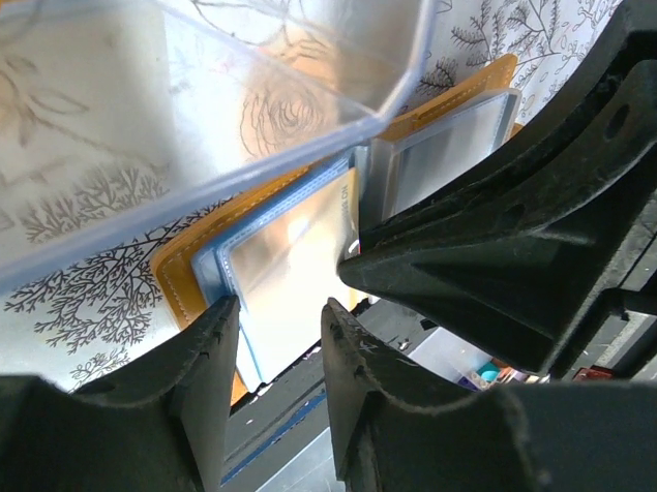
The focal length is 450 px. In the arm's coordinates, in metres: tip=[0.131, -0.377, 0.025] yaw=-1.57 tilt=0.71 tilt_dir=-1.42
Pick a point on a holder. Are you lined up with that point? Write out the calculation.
Holder: at (297, 254)
Going straight down, the gripper lands at: (259, 289)
Error right in the picture ≈ 0.017 m
Error up in the picture ≈ 0.005 m
Picture right, in the arm's axes = (cos(yaw), sin(yaw)) = (cos(-1.57), sin(-1.57)) = (0.001, -1.000)
Picture up, in the arm's axes = (-sin(yaw), cos(yaw)) = (1.000, 0.001)
Move = error right × picture right + error up × picture up = 0.017 × (0.001, -1.000) + 0.005 × (1.000, 0.001) = (0.005, -0.017) m
New position = tip + move = (0.131, -0.377) + (0.005, -0.017) = (0.136, -0.394) m
Length of the move = √(0.005² + (-0.017)²) = 0.018 m
Lined up (within 0.02 m)? 0.018 < 0.02, so yes
